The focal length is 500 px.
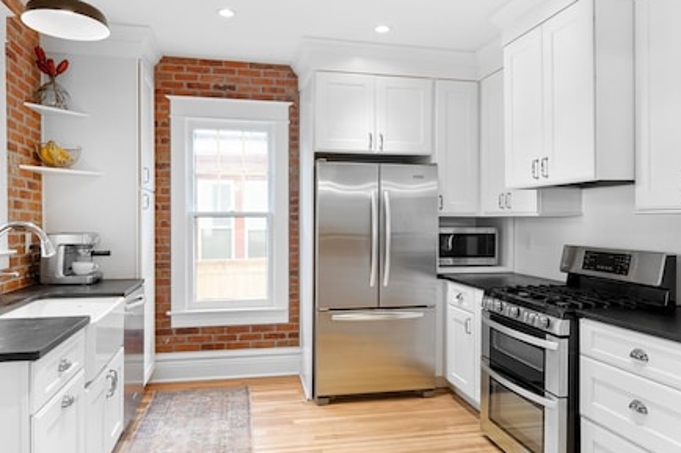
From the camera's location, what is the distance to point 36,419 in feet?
5.53

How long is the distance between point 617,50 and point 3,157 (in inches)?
129

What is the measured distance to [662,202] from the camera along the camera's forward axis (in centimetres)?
235

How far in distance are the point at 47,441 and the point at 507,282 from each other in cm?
281

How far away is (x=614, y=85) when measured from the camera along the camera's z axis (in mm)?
2500

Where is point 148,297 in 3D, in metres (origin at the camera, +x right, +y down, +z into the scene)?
(-1.46, 0.53, 3.84)

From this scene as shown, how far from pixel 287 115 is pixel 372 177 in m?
1.08

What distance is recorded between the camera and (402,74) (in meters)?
3.84

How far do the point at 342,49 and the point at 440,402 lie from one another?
8.93 ft

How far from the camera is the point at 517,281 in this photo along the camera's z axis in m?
3.63

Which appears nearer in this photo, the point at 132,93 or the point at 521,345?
the point at 521,345

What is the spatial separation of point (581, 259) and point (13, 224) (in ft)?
10.3

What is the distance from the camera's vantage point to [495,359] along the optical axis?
3023 mm

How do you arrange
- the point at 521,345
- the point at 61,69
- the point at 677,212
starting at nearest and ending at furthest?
the point at 677,212
the point at 521,345
the point at 61,69

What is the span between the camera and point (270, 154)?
168 inches

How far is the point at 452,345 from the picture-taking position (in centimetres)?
380

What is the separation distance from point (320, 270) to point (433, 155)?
1.28m

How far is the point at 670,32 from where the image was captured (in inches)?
89.7

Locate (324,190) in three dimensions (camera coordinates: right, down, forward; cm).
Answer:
(-12, -26, 361)

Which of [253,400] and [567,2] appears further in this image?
[253,400]

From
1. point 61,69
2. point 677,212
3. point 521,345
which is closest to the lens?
point 677,212

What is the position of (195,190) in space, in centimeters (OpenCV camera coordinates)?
(-120, -30, 416)

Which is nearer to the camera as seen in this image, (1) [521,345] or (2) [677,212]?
(2) [677,212]
